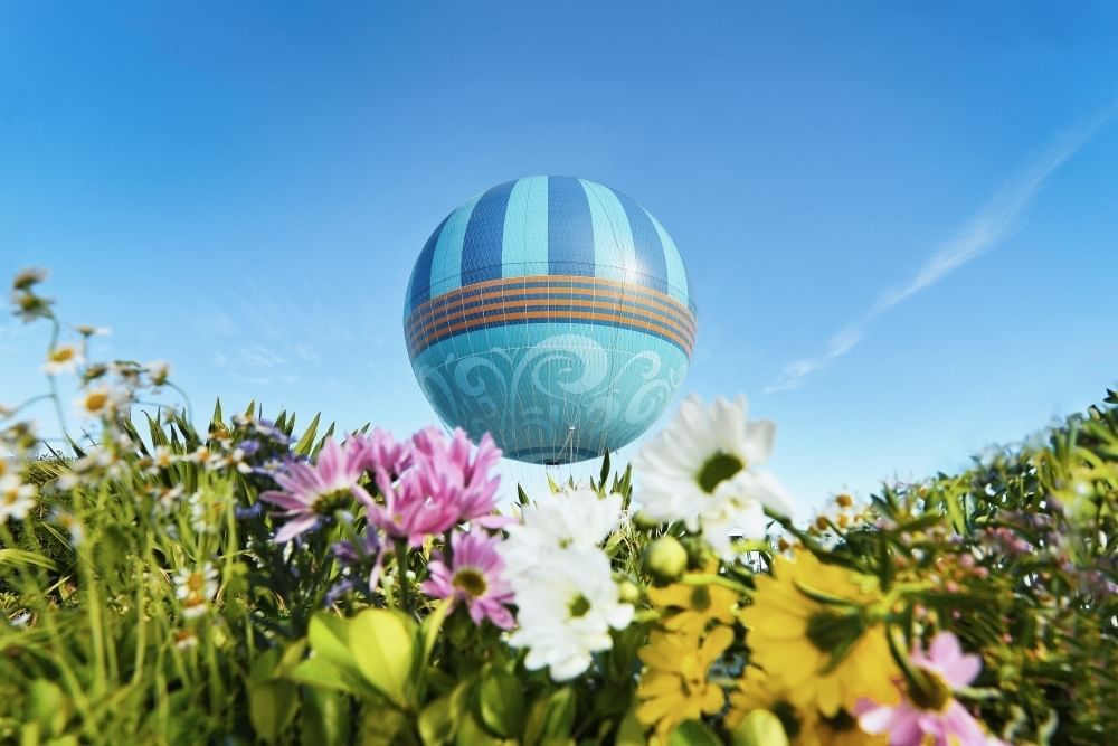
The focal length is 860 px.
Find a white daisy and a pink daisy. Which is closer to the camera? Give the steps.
White daisy: pixel (711, 473), depth ≈ 36.9 cm
Pink daisy: pixel (318, 488), depth ≈ 44.4 cm
Depths: 36.9 < 44.4
Answer: white daisy
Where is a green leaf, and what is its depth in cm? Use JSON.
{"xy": [386, 652], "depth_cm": 37.4}
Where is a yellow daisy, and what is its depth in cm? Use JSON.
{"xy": [820, 635], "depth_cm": 34.5}
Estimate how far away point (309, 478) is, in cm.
44.2
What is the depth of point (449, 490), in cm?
40.8
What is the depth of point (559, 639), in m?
0.36
